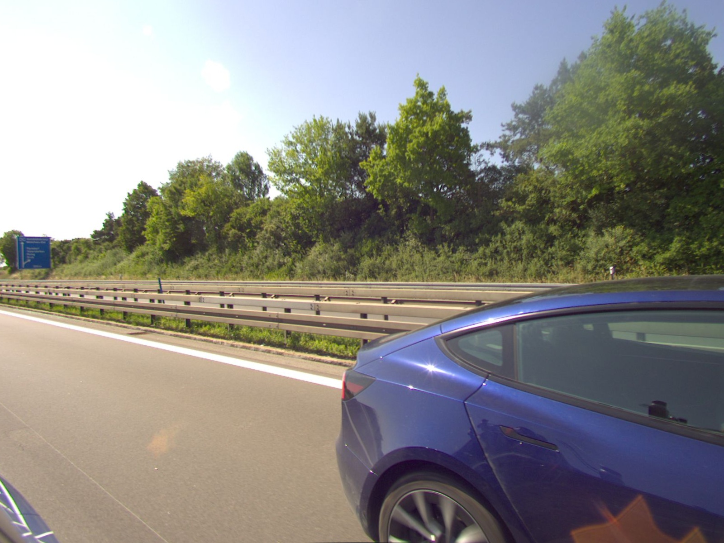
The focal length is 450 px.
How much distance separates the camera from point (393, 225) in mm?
33535

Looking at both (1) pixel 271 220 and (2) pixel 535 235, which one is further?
(1) pixel 271 220

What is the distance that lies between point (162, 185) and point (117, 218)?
27.2m

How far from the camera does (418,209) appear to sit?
29.9 meters

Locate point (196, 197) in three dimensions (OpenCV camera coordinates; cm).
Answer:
(-1778, -775, 4857)

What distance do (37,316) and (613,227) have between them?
86.0 feet

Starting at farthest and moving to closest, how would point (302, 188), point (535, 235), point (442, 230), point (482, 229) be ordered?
point (302, 188)
point (442, 230)
point (482, 229)
point (535, 235)

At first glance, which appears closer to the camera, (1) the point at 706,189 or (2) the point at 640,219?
(1) the point at 706,189

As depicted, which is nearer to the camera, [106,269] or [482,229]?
[482,229]

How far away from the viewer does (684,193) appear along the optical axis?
66.2 feet

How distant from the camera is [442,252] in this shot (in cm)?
2878

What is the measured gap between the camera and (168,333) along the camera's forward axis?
11.2m

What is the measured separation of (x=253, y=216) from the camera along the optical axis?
44485mm

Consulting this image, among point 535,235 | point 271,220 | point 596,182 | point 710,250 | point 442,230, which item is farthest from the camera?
point 271,220

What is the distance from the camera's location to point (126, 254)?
64.7m

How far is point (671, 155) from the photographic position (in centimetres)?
2068

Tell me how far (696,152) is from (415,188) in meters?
16.1

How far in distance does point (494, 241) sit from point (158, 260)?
44330mm

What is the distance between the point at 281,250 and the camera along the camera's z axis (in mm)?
40007

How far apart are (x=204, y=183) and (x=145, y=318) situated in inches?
1452

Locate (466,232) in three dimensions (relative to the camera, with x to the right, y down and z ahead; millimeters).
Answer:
(6419, -2340, 27722)

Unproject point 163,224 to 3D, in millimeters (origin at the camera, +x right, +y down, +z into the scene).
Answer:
(-25975, -5960, 59300)

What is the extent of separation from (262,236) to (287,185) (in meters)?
5.49
